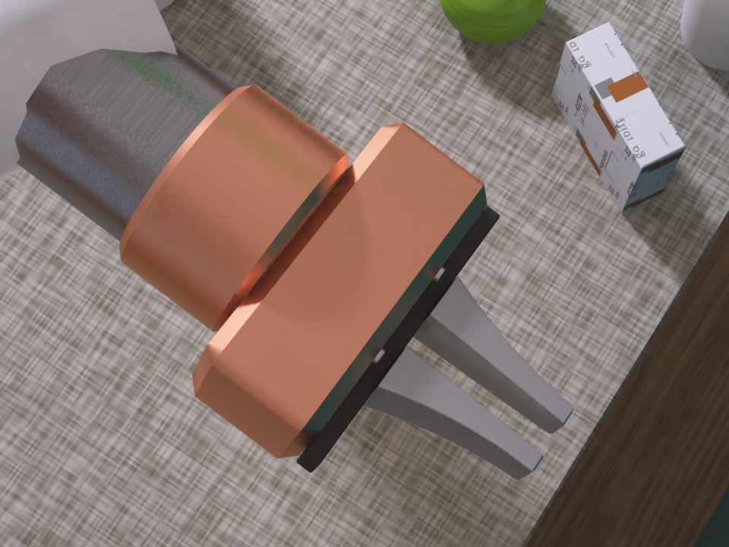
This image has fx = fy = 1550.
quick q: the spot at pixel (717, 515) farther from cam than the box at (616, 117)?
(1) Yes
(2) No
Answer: (1)
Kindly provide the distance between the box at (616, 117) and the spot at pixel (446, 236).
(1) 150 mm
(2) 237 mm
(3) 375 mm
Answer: (3)
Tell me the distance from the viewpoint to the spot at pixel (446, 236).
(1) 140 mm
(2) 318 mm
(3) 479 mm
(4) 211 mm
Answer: (3)
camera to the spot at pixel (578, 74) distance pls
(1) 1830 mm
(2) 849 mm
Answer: (2)
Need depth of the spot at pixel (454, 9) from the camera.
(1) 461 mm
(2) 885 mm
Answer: (2)
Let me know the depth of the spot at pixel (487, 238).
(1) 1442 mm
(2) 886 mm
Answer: (2)
